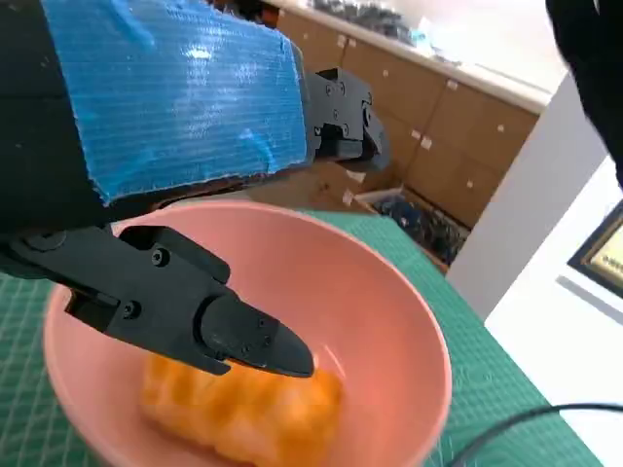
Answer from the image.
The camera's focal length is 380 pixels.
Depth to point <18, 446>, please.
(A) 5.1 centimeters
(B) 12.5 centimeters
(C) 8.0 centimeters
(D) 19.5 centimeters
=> D
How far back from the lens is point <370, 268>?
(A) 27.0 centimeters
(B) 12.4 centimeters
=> A
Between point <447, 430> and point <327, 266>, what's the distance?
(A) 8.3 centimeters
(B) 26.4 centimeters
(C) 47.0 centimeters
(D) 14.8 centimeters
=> D
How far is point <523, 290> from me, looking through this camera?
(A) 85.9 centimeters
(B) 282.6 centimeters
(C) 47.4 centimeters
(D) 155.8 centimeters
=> A
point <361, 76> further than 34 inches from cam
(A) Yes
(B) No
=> A
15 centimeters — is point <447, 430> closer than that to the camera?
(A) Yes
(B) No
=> B
